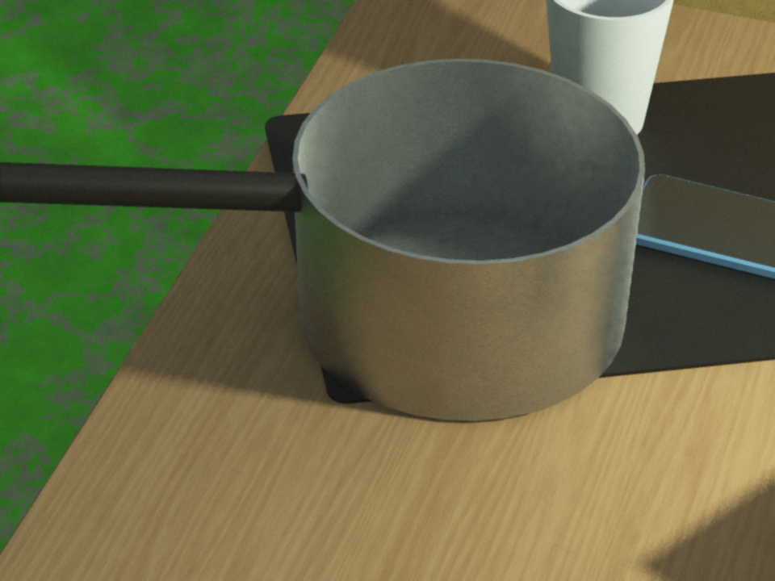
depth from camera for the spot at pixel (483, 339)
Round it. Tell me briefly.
5 feet.

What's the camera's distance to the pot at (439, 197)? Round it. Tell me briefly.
5 feet.

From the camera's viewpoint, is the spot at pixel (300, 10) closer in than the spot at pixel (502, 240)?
No

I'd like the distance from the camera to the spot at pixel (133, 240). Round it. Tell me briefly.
Close to 9 feet.

